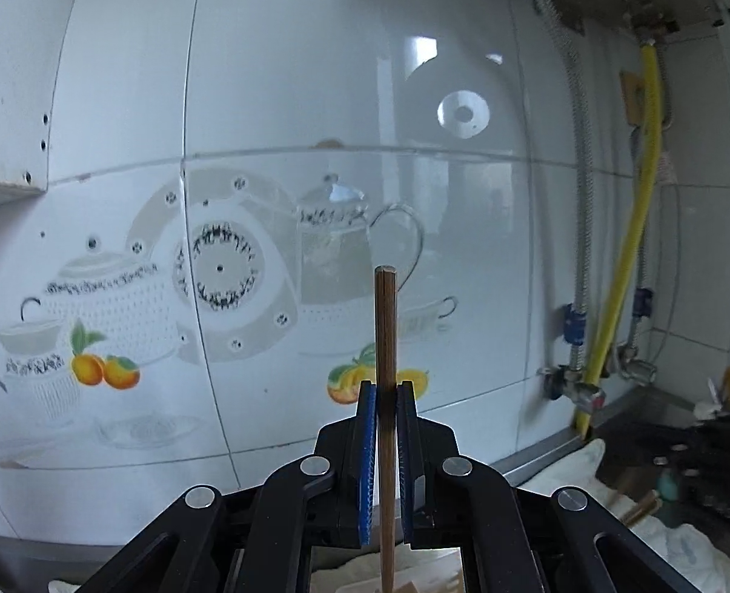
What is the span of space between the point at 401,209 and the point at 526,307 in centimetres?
18.2

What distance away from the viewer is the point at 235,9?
0.747 ft

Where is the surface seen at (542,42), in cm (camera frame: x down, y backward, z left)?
(-30.2, -32.9, -20.4)

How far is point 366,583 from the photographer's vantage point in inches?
9.34

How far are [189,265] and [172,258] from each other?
15 mm

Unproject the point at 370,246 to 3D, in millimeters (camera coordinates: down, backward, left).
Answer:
(-42, -309, -4)

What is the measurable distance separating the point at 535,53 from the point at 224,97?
338 mm

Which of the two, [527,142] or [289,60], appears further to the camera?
[527,142]

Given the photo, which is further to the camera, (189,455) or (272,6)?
(189,455)

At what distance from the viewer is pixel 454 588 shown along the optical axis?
0.255 m

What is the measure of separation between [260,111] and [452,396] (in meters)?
0.321

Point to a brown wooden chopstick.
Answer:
[386,329]

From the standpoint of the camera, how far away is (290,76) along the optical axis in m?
0.258

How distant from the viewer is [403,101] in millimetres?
293

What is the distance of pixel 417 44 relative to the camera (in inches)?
11.23

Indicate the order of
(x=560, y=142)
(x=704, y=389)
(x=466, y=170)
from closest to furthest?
1. (x=466, y=170)
2. (x=560, y=142)
3. (x=704, y=389)

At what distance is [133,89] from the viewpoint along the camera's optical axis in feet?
0.710

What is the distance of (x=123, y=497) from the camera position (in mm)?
268
